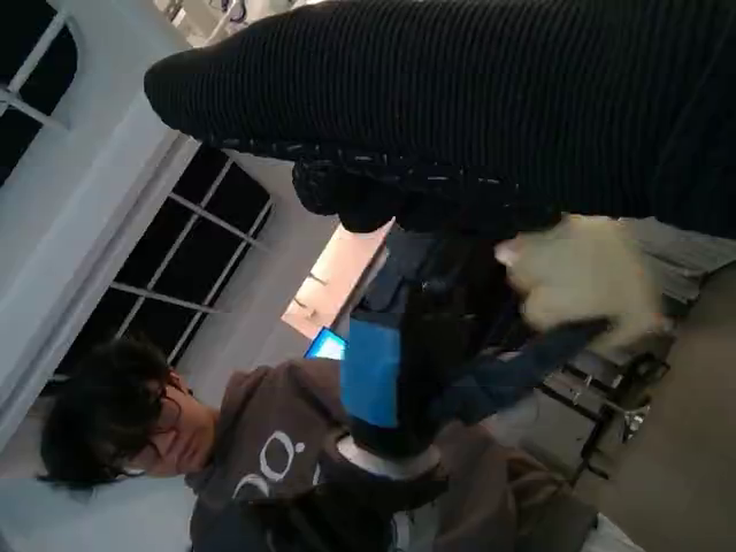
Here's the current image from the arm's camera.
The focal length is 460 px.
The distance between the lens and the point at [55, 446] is sixty centimetres.
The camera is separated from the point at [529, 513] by fifty-six centimetres.
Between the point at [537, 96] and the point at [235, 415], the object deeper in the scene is the point at [235, 415].
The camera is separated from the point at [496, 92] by nine centimetres.
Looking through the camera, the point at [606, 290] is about nineteen centimetres away.
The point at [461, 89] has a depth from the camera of nine centimetres.
